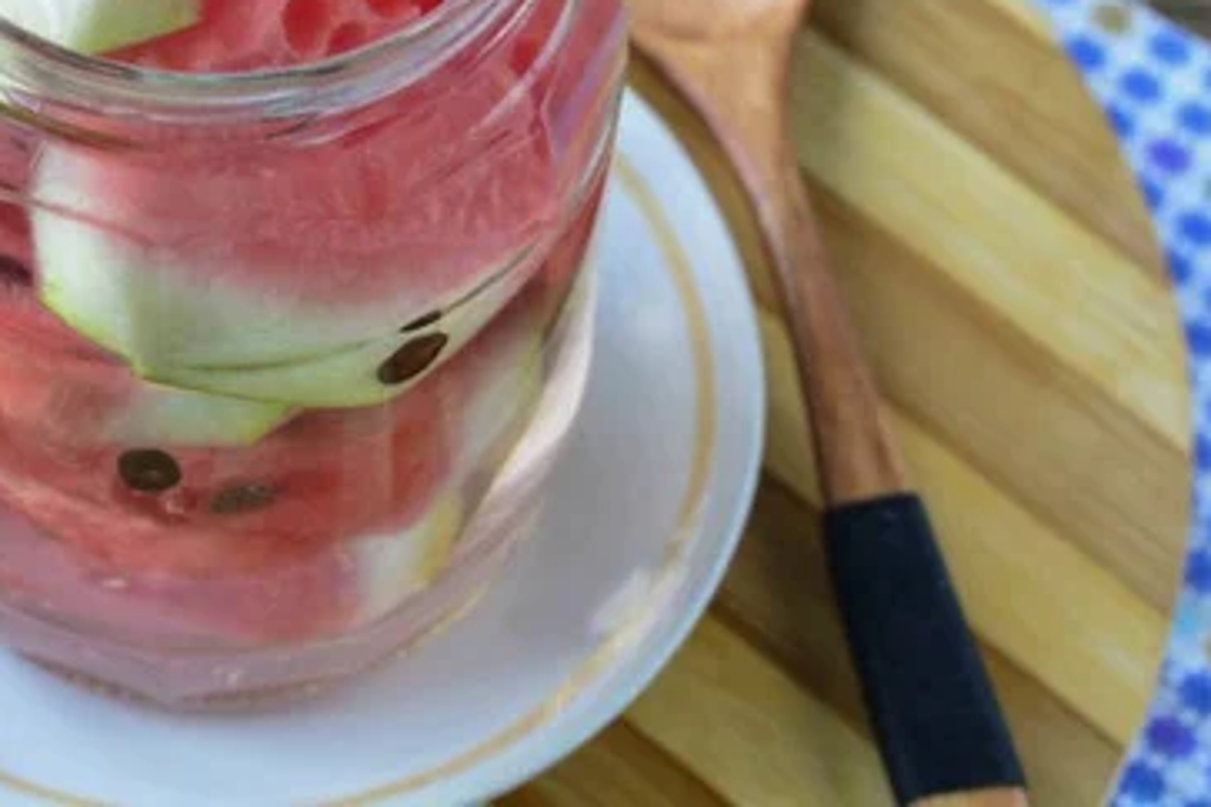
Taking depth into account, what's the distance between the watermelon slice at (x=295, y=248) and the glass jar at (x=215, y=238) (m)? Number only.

0.008

